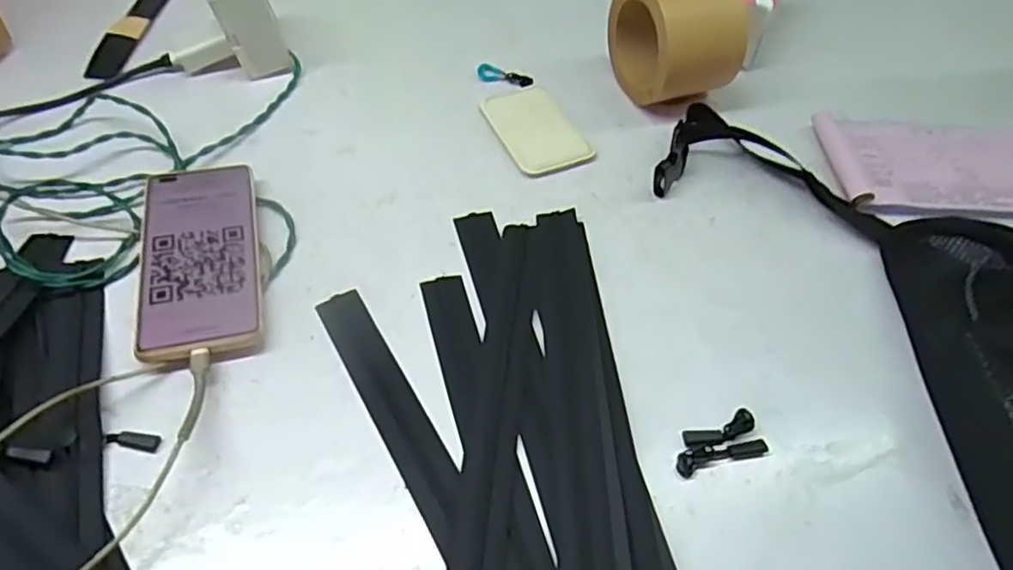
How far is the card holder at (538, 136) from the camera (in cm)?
58.4
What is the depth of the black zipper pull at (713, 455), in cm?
40.7
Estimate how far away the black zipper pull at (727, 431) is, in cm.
41.5
